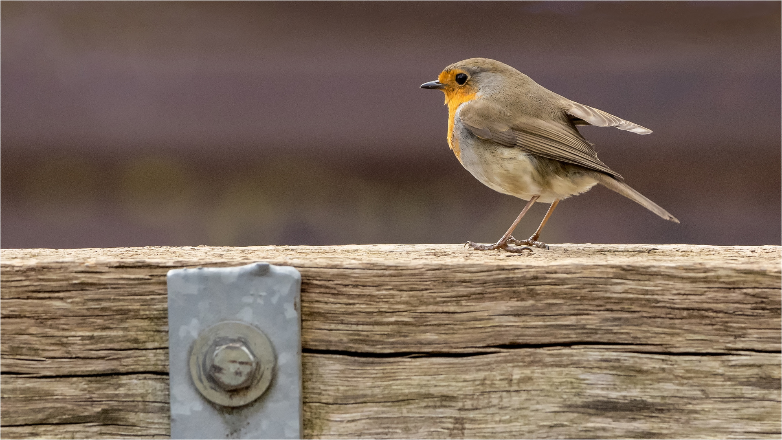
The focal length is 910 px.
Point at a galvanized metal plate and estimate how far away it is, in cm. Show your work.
Location: (238, 307)
Opposite edges: (233, 268), (239, 437)
Size in the image = sqrt((239 - 233)**2 + (437 - 268)**2) = 169 px
Real size ~ 7.2 cm
Distance from the camera = focal length * real size / size in the image = 910 * 7.2 / 169 = 38.8 cm
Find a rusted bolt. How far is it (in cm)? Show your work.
Location: (233, 365)
Opposite edges: (231, 339), (235, 389)
Size in the image = sqrt((235 - 231)**2 + (389 - 339)**2) = 50 px
Real size ~ 2.1 cm
Distance from the camera = focal length * real size / size in the image = 910 * 2.1 / 50 = 38.2 cm
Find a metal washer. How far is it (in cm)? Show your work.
Location: (254, 347)
Opposite edges: (193, 383), (271, 342)
Size in the image = sqrt((271 - 193)**2 + (383 - 342)**2) = 88 px
Real size ~ 3.7 cm
Distance from the camera = focal length * real size / size in the image = 910 * 3.7 / 88 = 38.3 cm
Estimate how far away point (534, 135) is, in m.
0.58
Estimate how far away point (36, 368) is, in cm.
39.4
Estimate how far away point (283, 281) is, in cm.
38.8
